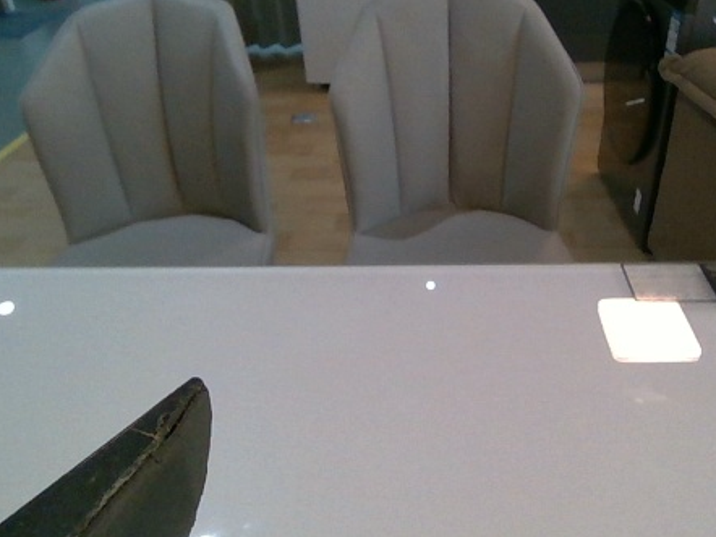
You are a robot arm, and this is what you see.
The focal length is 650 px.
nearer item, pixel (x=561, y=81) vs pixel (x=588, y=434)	pixel (x=588, y=434)
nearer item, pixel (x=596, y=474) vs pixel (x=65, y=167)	pixel (x=596, y=474)
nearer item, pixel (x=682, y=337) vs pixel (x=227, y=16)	pixel (x=682, y=337)
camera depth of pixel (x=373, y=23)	117.1 cm
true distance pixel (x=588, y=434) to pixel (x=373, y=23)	87.8 cm
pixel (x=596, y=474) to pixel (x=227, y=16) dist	103.9 cm
